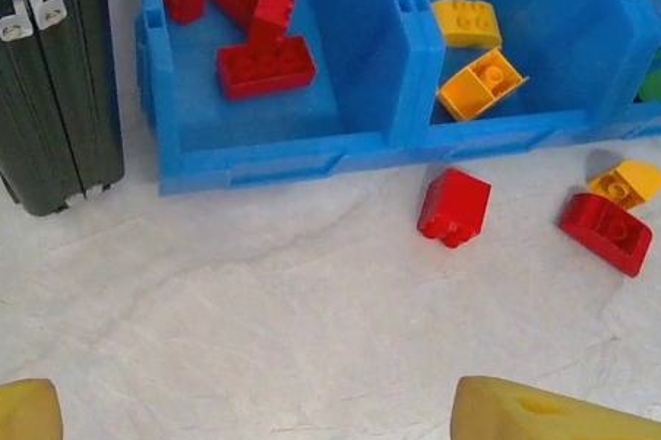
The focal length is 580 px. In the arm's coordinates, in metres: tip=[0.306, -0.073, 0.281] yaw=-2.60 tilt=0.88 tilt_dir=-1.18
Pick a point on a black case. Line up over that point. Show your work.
Black case: at (12, 31)
Where the gripper would land: (171, 435)
Error right in the image ~ -0.068 m
Error up in the image ~ 0.120 m
Image right, in the arm's axes = (cos(yaw), sin(yaw)) = (cos(-2.60), sin(-2.60)) = (-0.857, -0.516)
Image up, in the arm's axes = (-sin(yaw), cos(yaw)) = (0.516, -0.857)
Move = error right * image right + error up * image up = -0.068 * (-0.857, -0.516) + 0.120 * (0.516, -0.857) = (0.120, -0.068) m
New position = tip + move = (0.306, -0.073) + (0.120, -0.068) = (0.426, -0.141) m
Distance to move = sqrt(0.120**2 + (-0.068)**2) = 0.138 m
Lined up before moving (within 0.02 m)? 0.138 >= 0.02, so no
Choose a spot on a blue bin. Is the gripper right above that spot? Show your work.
Blue bin: at (274, 158)
Where the gripper would land: (171, 435)
Error right in the image ~ 0.051 m
Error up in the image ~ 0.151 m
Image right, in the arm's axes = (cos(yaw), sin(yaw)) = (cos(-2.60), sin(-2.60)) = (-0.857, -0.516)
Image up, in the arm's axes = (-sin(yaw), cos(yaw)) = (0.516, -0.857)
Move = error right * image right + error up * image up = 0.051 * (-0.857, -0.516) + 0.151 * (0.516, -0.857) = (0.034, -0.156) m
New position = tip + move = (0.306, -0.073) + (0.034, -0.156) = (0.340, -0.229) m
Distance to move = sqrt(0.034**2 + (-0.156)**2) = 0.160 m
Lined up (within 0.02 m)? 0.160 >= 0.02, so no
